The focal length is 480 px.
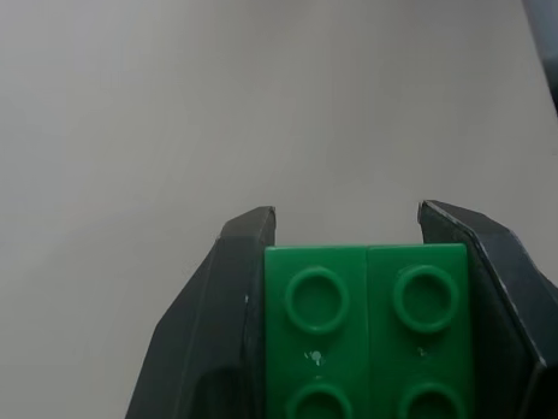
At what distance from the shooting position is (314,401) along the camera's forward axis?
2.74 inches

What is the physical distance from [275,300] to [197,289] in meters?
0.012

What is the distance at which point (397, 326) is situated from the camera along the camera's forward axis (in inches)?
2.80

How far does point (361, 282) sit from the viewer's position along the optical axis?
0.072 meters

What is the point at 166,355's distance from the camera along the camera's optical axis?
61 mm

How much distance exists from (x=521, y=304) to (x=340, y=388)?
0.028 meters

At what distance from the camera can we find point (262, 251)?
76 mm

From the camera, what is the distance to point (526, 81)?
152 mm

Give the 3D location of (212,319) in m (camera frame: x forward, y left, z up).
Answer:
(0.062, 0.009, -0.014)

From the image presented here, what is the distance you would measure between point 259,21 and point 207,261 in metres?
0.108

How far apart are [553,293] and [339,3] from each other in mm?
124

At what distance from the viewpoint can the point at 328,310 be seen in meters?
0.070

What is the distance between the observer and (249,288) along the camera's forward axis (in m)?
0.065

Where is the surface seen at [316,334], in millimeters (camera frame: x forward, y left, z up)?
(69, -5, -18)

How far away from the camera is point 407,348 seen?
71mm

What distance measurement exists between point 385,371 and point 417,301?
0.44 inches

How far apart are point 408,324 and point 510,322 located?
0.55 inches

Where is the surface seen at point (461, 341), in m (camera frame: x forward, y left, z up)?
(0.071, -0.027, -0.020)
